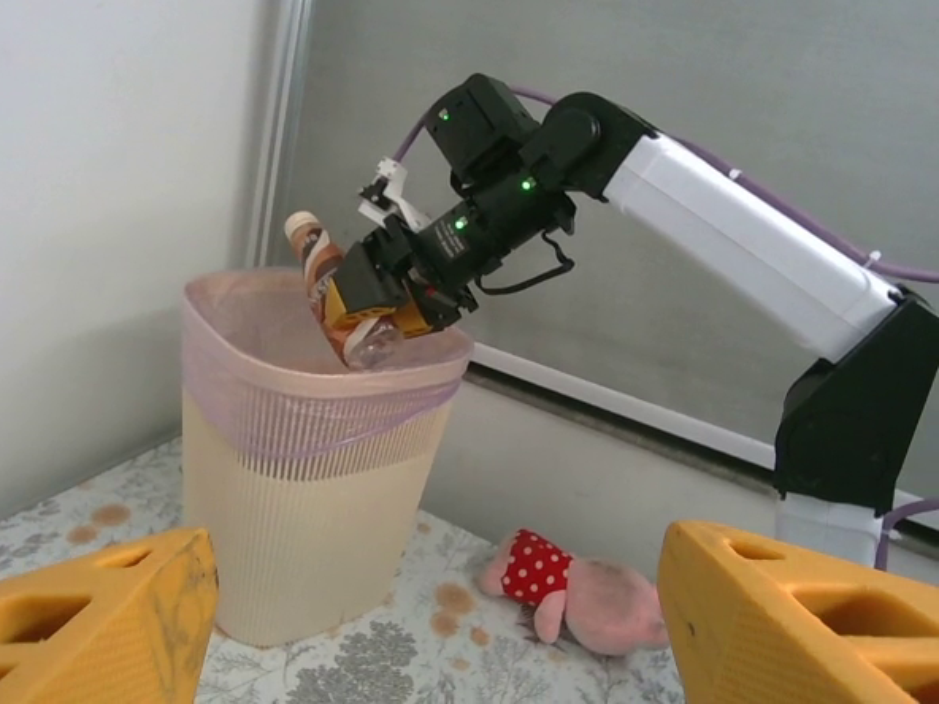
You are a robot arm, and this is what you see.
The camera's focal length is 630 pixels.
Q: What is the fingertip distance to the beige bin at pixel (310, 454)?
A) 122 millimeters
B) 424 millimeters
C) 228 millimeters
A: B)
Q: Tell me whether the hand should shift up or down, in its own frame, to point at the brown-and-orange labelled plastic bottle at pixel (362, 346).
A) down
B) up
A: A)
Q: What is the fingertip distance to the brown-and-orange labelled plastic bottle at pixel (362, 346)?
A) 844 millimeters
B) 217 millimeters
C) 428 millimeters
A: C)
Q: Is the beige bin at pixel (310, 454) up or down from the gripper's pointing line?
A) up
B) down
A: B)
